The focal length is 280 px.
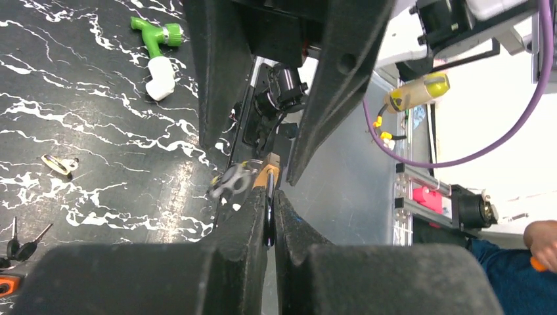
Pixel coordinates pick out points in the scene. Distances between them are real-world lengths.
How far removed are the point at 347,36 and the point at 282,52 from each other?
0.247ft

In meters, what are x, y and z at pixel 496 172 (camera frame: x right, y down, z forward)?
(1.572, 0.089, 1.977)

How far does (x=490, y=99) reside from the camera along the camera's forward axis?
2170 mm

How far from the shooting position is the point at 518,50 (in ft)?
2.179

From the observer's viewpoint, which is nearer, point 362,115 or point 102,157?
point 102,157

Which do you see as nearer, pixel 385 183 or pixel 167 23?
pixel 167 23

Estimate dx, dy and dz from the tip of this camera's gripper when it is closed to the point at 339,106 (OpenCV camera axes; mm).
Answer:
(40, -48, 13)

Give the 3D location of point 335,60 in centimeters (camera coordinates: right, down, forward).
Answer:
(2.8, -4.6, 13.0)

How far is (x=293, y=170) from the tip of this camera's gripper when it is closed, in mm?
25

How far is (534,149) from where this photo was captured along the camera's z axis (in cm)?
184.9

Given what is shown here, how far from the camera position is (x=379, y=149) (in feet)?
2.687

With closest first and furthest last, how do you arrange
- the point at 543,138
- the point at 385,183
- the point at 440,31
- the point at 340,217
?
the point at 440,31 < the point at 340,217 < the point at 385,183 < the point at 543,138

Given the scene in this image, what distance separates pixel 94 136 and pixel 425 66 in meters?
1.459

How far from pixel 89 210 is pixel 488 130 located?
2.593m

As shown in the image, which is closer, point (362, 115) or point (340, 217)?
point (340, 217)

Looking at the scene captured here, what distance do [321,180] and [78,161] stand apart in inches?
18.78

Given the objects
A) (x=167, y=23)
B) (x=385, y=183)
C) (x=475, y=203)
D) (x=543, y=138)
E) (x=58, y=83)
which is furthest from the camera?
(x=543, y=138)

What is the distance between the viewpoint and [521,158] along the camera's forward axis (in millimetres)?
1891

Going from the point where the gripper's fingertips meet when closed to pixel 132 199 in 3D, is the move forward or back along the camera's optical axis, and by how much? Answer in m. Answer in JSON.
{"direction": "forward", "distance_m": 0.295}

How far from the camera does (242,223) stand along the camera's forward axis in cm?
9.4

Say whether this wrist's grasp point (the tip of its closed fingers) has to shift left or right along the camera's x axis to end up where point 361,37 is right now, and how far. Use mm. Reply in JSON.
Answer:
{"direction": "right", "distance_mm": 40}

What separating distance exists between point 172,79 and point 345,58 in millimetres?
414

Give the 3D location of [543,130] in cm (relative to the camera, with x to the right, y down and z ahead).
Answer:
(177.3, -19.7, 184.0)

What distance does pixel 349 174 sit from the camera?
72.6cm

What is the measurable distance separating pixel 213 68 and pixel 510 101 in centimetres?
261.7

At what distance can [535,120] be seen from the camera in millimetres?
1880

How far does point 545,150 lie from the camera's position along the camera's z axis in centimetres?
180.7
